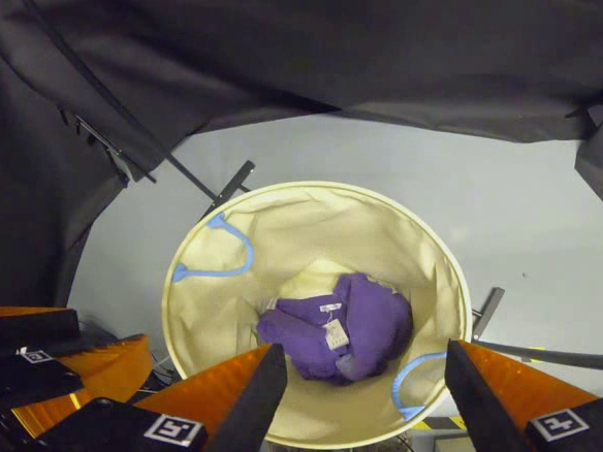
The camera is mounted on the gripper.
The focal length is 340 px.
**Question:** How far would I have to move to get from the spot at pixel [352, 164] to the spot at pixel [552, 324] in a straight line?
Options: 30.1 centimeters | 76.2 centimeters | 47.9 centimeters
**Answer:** 76.2 centimeters

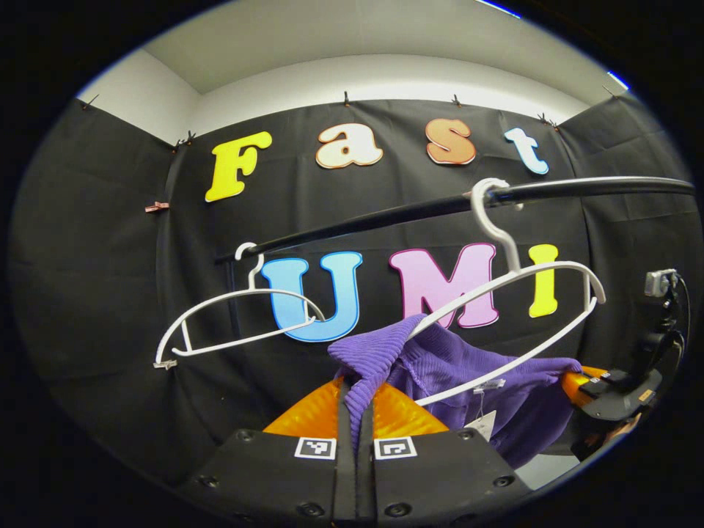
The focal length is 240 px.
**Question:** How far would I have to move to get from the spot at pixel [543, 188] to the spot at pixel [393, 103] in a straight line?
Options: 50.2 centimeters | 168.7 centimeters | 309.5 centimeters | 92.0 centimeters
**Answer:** 92.0 centimeters

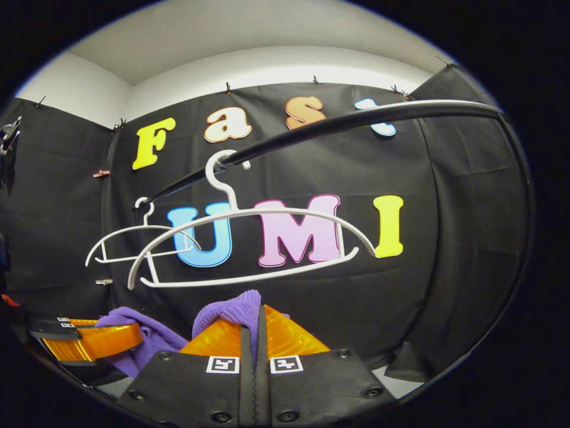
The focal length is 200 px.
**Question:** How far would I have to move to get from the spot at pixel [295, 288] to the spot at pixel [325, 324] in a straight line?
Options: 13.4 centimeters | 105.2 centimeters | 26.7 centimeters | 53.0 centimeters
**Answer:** 26.7 centimeters

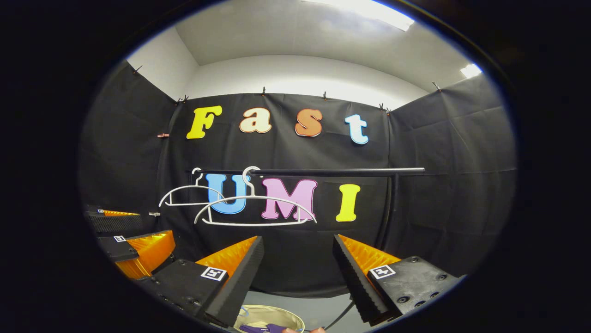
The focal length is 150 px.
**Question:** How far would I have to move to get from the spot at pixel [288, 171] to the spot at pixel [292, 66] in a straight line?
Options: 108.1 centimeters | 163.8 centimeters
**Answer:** 163.8 centimeters

